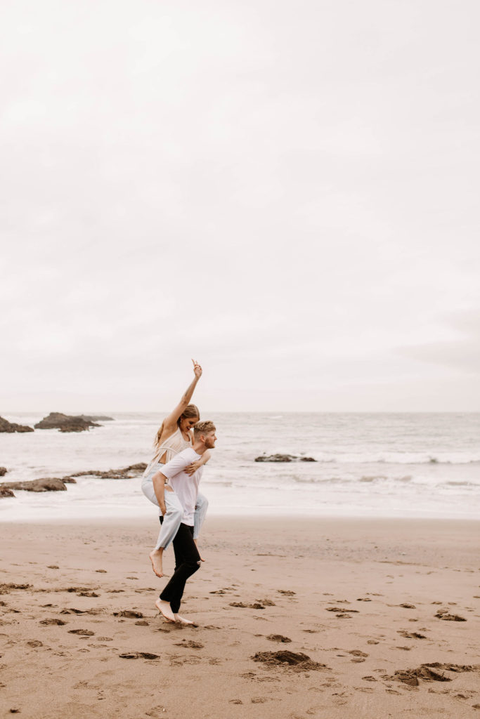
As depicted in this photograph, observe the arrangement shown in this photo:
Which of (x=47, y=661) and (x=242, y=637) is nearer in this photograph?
(x=47, y=661)

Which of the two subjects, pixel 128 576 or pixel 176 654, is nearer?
pixel 176 654

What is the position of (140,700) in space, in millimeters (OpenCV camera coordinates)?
(-613, 2110, 3494)

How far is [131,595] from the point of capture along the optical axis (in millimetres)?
6348

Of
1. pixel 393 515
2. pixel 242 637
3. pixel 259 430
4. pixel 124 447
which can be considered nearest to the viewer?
pixel 242 637

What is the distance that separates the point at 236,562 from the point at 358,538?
330 cm

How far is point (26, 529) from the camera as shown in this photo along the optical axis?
11227 millimetres

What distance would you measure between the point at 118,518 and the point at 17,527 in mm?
2363

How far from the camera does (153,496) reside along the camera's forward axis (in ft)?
16.9

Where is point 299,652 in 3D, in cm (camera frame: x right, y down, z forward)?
(47, 234, 451)

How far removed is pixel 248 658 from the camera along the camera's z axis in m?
4.35

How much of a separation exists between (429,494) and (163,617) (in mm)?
14718

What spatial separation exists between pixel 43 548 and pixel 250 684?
21.3 feet

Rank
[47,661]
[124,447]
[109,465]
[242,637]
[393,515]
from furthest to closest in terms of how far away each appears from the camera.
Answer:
[124,447], [109,465], [393,515], [242,637], [47,661]

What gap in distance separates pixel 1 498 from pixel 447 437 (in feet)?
143

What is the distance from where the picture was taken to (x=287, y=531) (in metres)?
11.6

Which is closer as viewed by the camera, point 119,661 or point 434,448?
point 119,661

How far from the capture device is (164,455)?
16.8 feet

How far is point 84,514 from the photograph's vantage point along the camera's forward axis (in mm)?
13555

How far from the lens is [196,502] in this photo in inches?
207

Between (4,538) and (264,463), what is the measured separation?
1994 centimetres

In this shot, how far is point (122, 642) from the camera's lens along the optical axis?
457 centimetres

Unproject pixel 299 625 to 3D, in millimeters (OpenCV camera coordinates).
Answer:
(566, 2528, 5355)
